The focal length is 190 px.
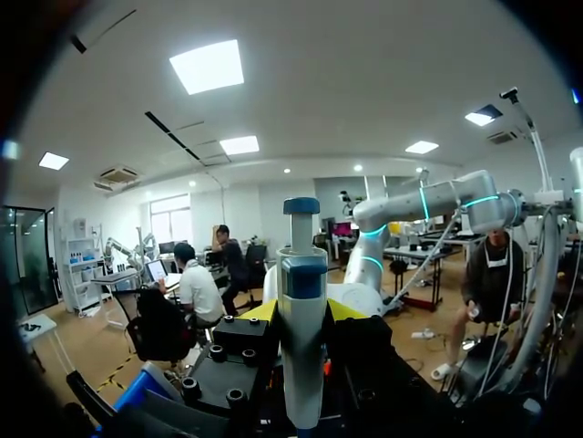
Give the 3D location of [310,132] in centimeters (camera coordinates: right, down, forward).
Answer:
(14.5, -152.5, 282.0)

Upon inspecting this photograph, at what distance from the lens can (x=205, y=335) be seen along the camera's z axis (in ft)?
6.32

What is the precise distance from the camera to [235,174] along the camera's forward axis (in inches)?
164.54

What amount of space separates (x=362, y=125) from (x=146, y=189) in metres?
4.83

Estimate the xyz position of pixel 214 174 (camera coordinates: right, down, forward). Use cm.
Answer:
(-190.6, -118.3, 384.9)

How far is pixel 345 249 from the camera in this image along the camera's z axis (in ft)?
15.01

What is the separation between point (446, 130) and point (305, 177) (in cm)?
383.8

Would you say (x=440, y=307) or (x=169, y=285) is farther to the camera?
(x=440, y=307)

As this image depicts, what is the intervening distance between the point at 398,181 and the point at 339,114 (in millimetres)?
4538

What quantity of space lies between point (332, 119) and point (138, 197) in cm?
520.8

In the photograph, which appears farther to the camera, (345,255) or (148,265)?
(345,255)

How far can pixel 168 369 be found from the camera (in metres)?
1.01

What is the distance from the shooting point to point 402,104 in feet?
6.27

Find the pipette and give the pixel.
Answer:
(301, 319)

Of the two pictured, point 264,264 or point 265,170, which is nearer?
point 264,264

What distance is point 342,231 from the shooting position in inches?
214.47

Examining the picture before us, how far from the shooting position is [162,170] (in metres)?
3.07

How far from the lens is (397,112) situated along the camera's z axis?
7.031 feet
